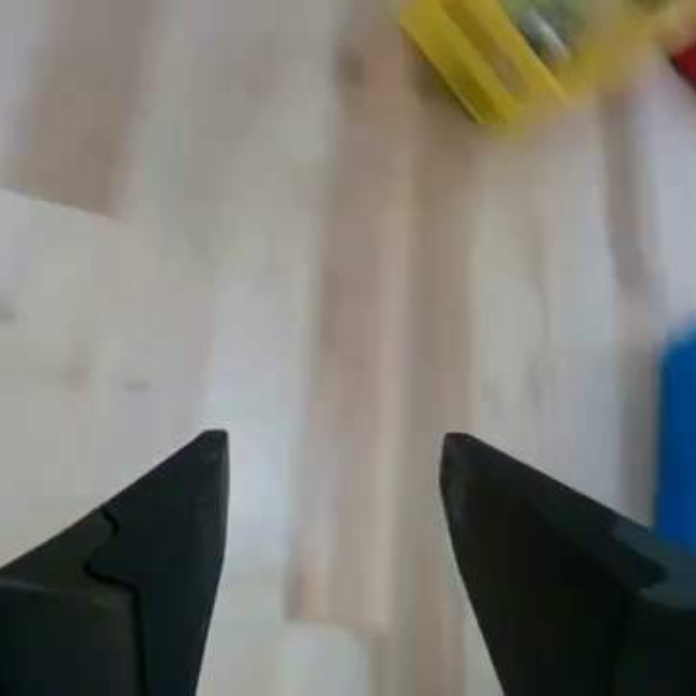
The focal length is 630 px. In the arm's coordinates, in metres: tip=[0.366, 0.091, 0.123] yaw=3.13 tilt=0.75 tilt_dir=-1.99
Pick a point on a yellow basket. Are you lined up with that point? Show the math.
Yellow basket: at (515, 66)
Spot straight below the gripper: (180, 512)
Offset right in the picture ≈ 0.141 m
Offset up in the picture ≈ 0.207 m
Picture right, in the arm's axes = (cos(yaw), sin(yaw)) = (cos(3.13), sin(3.13)) = (-1.000, 0.012)
Picture up, in the arm's axes = (-sin(yaw), cos(yaw)) = (-0.012, -1.000)
Move = offset right × picture right + offset up × picture up = 0.141 × (-1.000, 0.012) + 0.207 × (-0.012, -1.000) = (-0.143, -0.205) m
New position = tip + move = (0.366, 0.091) + (-0.143, -0.205) = (0.223, -0.114) m
Distance to move = √((-0.143)² + (-0.205)²) = 0.250 m
Lined up (within 0.02 m)? 0.250 ≥ 0.02, so no
